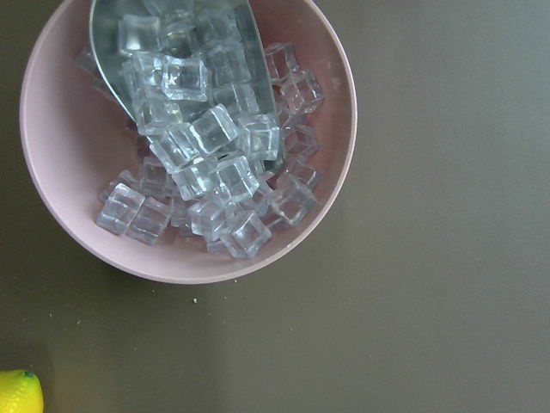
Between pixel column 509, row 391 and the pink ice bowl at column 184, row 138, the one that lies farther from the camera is pixel column 509, row 391.
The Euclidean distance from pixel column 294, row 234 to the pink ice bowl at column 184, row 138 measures 9 cm.
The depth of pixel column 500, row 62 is 34 cm.
